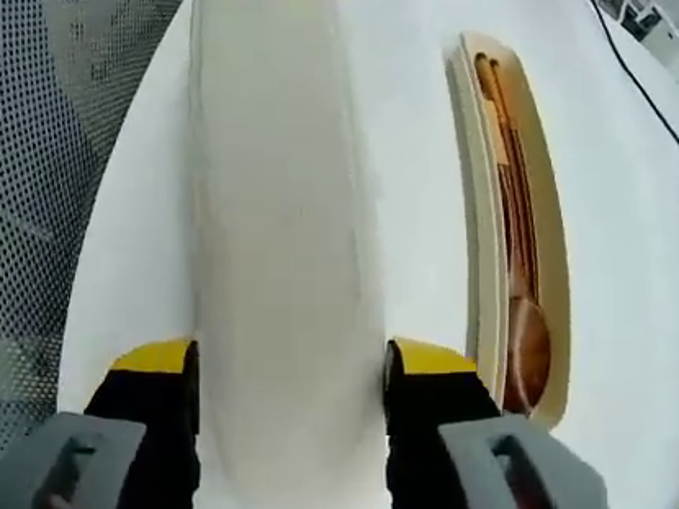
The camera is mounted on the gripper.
Where along the depth axis is the surface at 278,369, counting from the camera (meters)? Roughly is fine. Number only. 0.10
depth from camera for the surface at 313,311
[meters] Roughly is fine. Number only. 0.10
Where along the depth axis is the surface at 447,216, counting from the camera (meters)? Roughly is fine. Number only. 0.17
Which is the more faraway one, the surface at 265,69 or the surface at 534,390? surface at 534,390
Let me know the depth of the surface at 246,452. [meters] Roughly is fine. Number only. 0.10
does the surface at 216,30 sit further than 0.06 metres away from the lens
Write 1 for yes and 0 for no. 1
